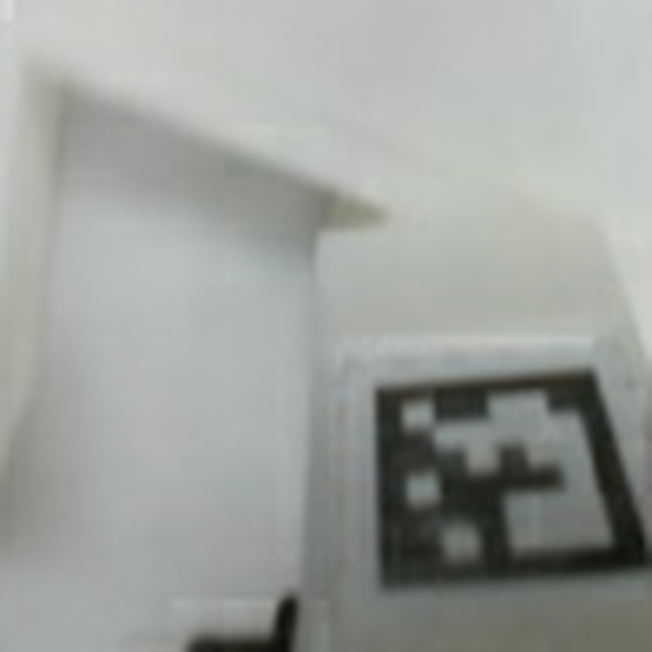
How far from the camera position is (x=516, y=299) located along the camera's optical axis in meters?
0.090

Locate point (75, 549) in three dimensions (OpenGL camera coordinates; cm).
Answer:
(-3.5, -1.7, -15.4)

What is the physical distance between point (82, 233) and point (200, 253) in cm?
1.6

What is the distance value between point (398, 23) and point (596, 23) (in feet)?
0.072

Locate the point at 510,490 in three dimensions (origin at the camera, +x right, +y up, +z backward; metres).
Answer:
(0.013, -0.007, -0.075)

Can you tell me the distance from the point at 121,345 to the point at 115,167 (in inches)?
0.56

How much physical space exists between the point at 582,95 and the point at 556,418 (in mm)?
40

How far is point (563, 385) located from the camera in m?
0.082

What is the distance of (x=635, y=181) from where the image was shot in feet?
0.376

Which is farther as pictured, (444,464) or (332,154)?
(332,154)

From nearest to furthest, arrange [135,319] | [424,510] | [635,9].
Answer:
[424,510]
[635,9]
[135,319]

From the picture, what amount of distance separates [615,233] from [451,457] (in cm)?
4.6

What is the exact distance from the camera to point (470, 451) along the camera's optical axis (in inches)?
3.07

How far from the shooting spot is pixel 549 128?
0.373 feet

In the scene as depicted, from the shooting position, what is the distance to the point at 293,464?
0.497 ft

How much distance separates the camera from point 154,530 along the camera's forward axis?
153 mm

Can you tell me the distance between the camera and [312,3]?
0.367 feet

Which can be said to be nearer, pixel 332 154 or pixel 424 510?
pixel 424 510

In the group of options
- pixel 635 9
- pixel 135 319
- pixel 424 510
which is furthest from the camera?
pixel 135 319

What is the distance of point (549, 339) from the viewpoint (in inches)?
3.40

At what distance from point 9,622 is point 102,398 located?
0.023 meters

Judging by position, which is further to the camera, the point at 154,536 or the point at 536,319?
the point at 154,536

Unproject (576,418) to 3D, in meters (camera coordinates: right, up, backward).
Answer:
(0.019, -0.004, -0.080)
